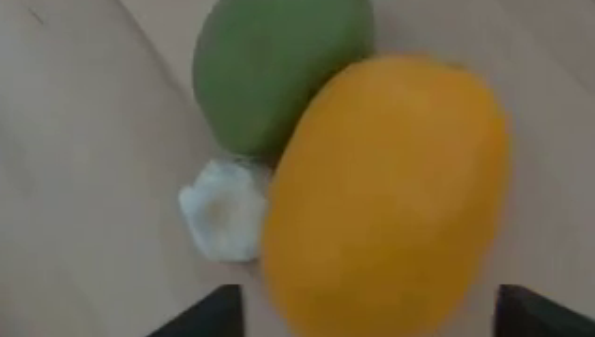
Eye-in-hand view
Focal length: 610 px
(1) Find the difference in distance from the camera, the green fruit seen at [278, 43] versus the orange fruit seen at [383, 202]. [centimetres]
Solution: 3.2
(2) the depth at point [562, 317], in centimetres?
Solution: 8.8
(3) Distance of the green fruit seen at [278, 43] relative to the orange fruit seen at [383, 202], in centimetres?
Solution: 5.7
